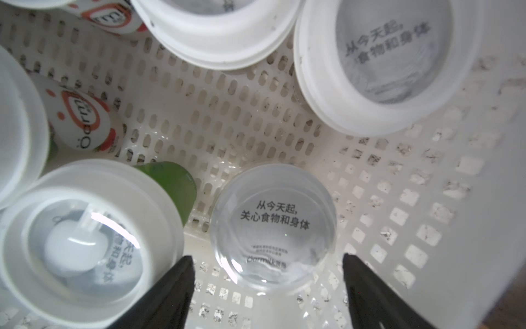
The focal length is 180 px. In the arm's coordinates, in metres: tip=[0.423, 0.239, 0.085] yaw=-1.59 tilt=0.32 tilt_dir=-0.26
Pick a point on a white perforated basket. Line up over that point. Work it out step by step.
White perforated basket: at (426, 187)
Going straight down, the gripper lands at: (264, 260)
Offset right in the image ≈ 0.070 m
Offset up in the image ≈ 0.042 m
Image right, in the arm's axes = (cos(yaw), sin(yaw)) = (cos(-1.59), sin(-1.59)) = (-0.019, -1.000)
Image up, in the arm's axes = (-sin(yaw), cos(yaw)) = (1.000, -0.019)
Move = offset right × image right + offset up × image up = 0.070 × (-0.019, -1.000) + 0.042 × (1.000, -0.019) = (0.041, -0.071) m
New position = tip + move = (0.423, 0.239) + (0.041, -0.071) = (0.464, 0.168) m
Distance to move = √(0.041² + (-0.071)²) = 0.082 m
Already lined up (within 0.02 m)? 0.082 ≥ 0.02, so no
